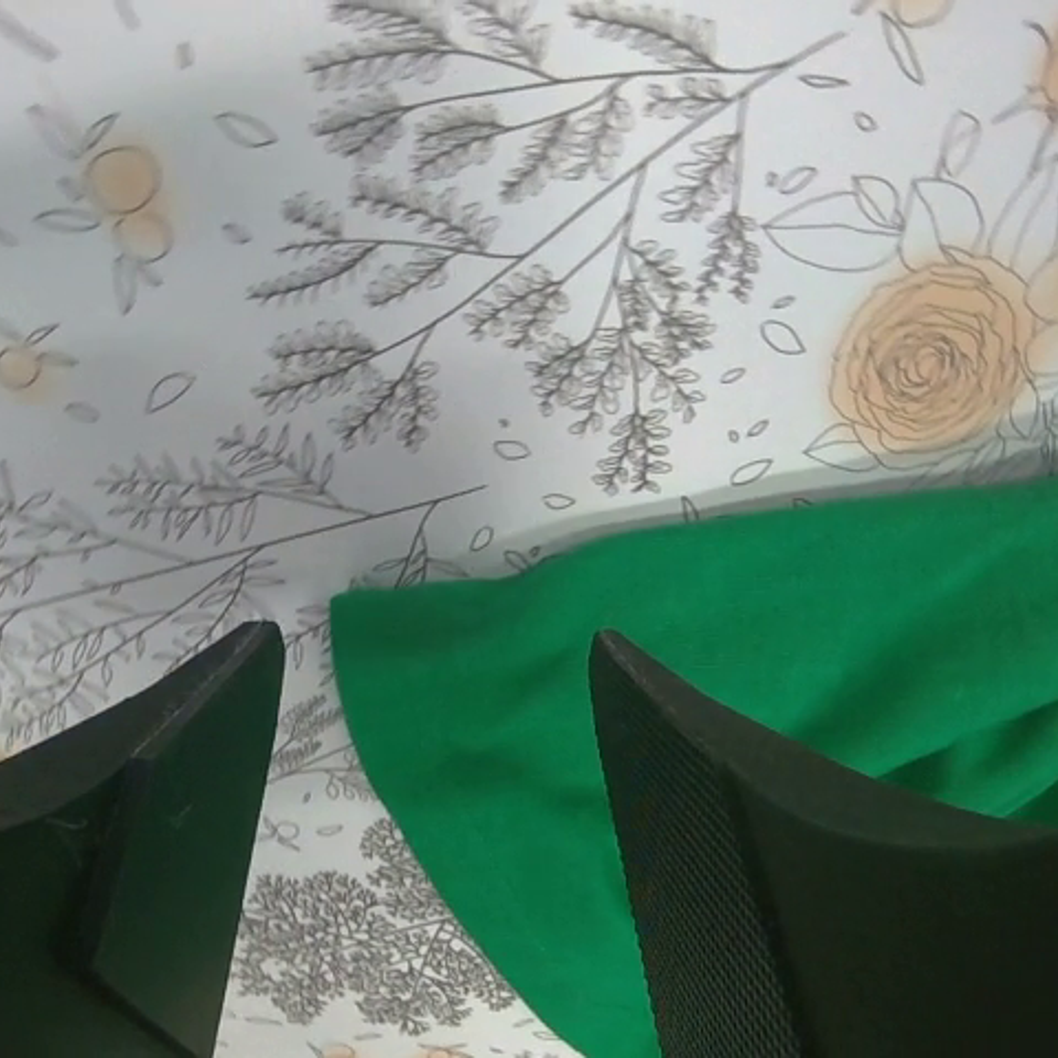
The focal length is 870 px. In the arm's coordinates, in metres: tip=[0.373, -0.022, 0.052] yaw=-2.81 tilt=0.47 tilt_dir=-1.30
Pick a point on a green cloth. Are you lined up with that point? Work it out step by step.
Green cloth: at (955, 644)
Spot straight below the gripper: (425, 548)
Error right in the picture ≈ 0.108 m
Error up in the picture ≈ -0.014 m
Picture right, in the arm's axes = (cos(yaw), sin(yaw)) = (cos(-2.81), sin(-2.81)) = (-0.946, -0.326)
Picture up, in the arm's axes = (-sin(yaw), cos(yaw)) = (0.326, -0.946)
Move = error right × picture right + error up × picture up = 0.108 × (-0.946, -0.326) + (-0.014) × (0.326, -0.946) = (-0.107, -0.022) m
New position = tip + move = (0.373, -0.022) + (-0.107, -0.022) = (0.266, -0.044) m
Distance to move = √((-0.107)² + (-0.022)²) = 0.109 m
Lined up (within 0.02 m)? 0.109 ≥ 0.02, so no
